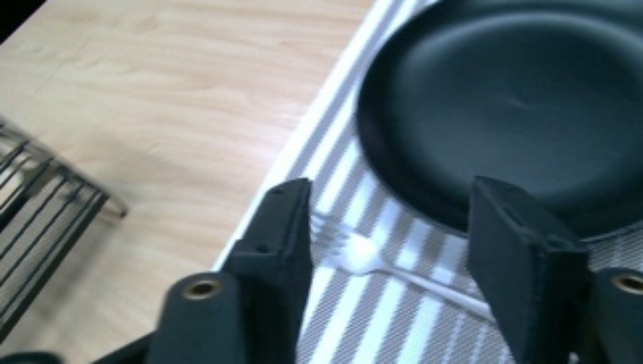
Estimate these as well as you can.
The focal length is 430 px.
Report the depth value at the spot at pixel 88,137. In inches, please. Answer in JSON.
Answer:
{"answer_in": 16.4}
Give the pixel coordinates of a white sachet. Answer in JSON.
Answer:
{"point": null}
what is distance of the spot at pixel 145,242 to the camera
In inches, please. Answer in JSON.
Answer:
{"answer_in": 12.8}
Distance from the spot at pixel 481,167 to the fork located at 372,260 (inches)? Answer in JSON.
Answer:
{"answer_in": 3.5}
